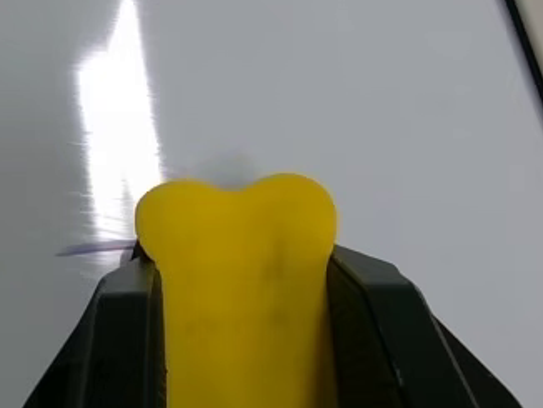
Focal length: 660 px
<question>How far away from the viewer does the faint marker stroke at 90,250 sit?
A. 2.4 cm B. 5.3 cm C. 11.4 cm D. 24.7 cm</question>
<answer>C</answer>
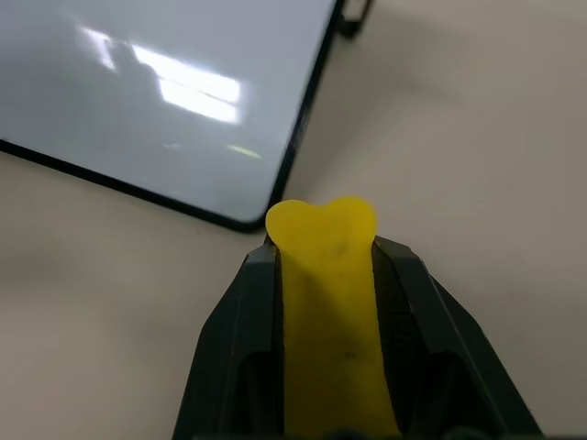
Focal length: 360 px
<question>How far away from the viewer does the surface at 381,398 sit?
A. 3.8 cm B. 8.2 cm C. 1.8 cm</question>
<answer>B</answer>
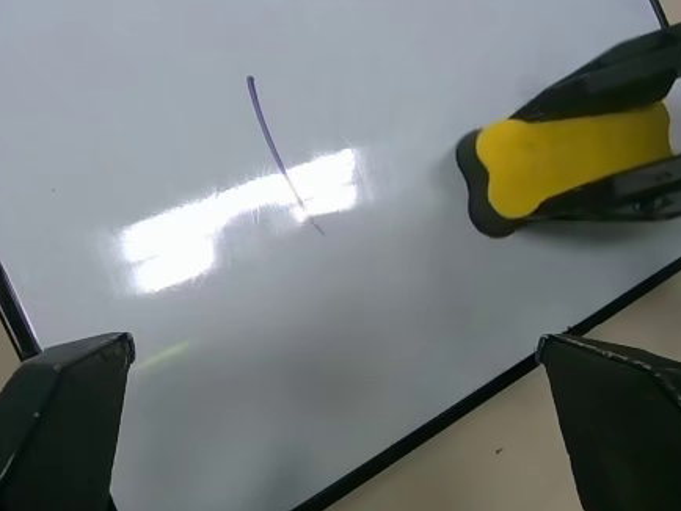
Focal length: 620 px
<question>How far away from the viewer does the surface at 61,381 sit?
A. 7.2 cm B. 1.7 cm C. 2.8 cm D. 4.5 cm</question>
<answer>A</answer>
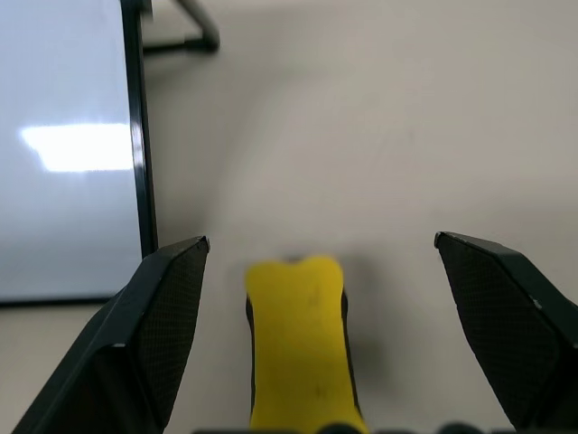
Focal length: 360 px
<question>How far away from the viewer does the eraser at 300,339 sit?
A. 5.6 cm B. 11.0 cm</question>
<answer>B</answer>
